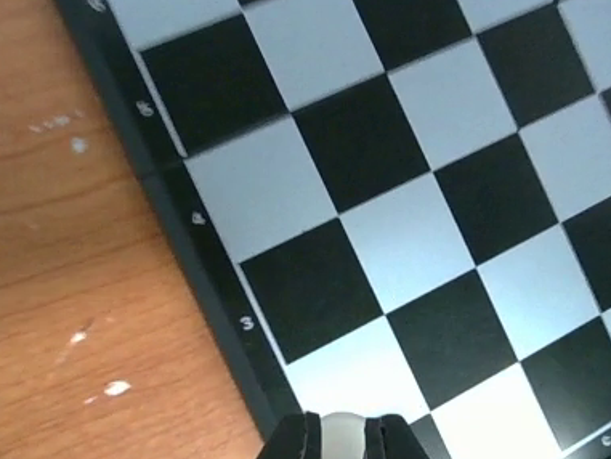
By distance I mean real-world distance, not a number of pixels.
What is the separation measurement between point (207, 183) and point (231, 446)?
7.8cm

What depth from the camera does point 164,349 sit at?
18.6cm

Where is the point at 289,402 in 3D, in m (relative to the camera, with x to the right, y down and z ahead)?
(-0.004, 0.048, 0.176)

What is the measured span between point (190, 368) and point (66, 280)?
4.4 cm

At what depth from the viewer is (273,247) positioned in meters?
0.18

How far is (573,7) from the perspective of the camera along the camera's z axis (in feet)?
0.65

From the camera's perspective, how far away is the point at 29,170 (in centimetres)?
18.3

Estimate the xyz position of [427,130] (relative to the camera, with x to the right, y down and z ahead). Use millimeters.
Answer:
(37, -29, 186)

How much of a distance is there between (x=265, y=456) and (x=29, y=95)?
146 mm

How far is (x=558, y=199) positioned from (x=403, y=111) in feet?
0.19

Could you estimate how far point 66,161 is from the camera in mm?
185

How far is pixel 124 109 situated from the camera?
17.3 cm

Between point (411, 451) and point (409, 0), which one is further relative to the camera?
point (409, 0)

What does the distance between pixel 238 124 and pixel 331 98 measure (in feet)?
0.09

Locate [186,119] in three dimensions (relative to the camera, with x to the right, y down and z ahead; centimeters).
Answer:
(-3.3, -3.0, 17.6)

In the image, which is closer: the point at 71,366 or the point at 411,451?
the point at 411,451

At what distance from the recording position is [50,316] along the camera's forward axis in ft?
0.60

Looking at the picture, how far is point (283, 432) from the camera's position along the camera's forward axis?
0.09 m

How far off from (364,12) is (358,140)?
1.53 inches

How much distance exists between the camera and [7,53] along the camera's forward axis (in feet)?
0.60

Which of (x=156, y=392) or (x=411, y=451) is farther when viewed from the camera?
(x=156, y=392)
